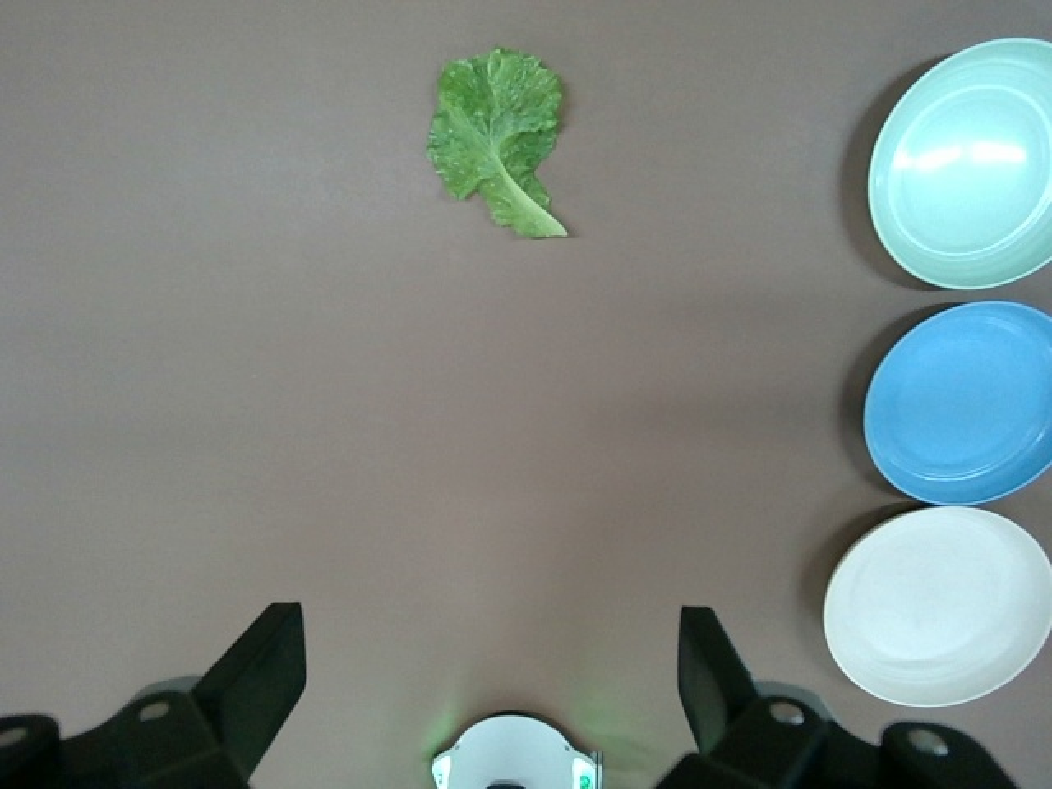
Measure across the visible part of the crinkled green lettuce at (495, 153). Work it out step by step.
Actual span ≈ 14.2 cm
Edge pixels: (492, 51), (498, 224)
Apparent span = √((498 − 492)² + (224 − 51)²) = 173 px
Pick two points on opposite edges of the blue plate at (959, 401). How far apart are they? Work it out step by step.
Actual span ≈ 19.6 cm
Edge pixels: (957, 306), (957, 503)
Apparent span = 503 − 306 = 197 px
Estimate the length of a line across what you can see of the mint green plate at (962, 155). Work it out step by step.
Actual span ≈ 19.3 cm
Edge pixels: (959, 51), (959, 288)
Apparent span = 288 − 51 = 237 px
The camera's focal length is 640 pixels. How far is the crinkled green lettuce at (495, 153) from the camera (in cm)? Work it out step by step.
Distance = focal length × actual span ÷ apparent span = 640 × 14.2 ÷ 173 = 52.5 cm
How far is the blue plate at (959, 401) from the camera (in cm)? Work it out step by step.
Distance = focal length × actual span ÷ apparent span = 640 × 19.6 ÷ 197 = 63.7 cm
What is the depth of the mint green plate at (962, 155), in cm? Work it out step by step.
Distance = focal length × actual span ÷ apparent span = 640 × 19.3 ÷ 237 = 52.1 cm
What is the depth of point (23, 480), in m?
0.669
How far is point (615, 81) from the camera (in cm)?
54.6
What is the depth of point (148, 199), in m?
0.586
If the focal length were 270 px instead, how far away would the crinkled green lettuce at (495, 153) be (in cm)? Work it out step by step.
Distance = focal length × actual span ÷ apparent span = 270 × 14.2 ÷ 173 = 22.2 cm
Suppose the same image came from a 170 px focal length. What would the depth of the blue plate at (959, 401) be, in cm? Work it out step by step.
Distance = focal length × actual span ÷ apparent span = 170 × 19.6 ÷ 197 = 16.9 cm
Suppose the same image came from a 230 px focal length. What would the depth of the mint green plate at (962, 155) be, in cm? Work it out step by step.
Distance = focal length × actual span ÷ apparent span = 230 × 19.3 ÷ 237 = 18.7 cm
